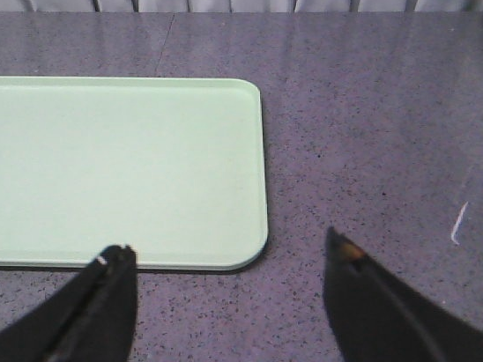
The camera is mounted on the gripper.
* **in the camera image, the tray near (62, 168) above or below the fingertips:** above
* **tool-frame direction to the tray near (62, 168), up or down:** down
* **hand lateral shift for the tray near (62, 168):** left: 15 centimetres
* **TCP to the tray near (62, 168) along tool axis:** 28 centimetres
